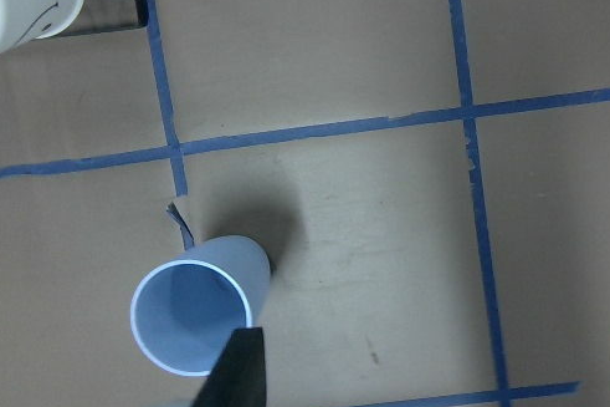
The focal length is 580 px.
Seen from the wrist camera, the cup @ (208, 293) is offset from the fingertips by 16.4 cm left.
The cup @ (208, 293) sits 46.6 cm from the camera.
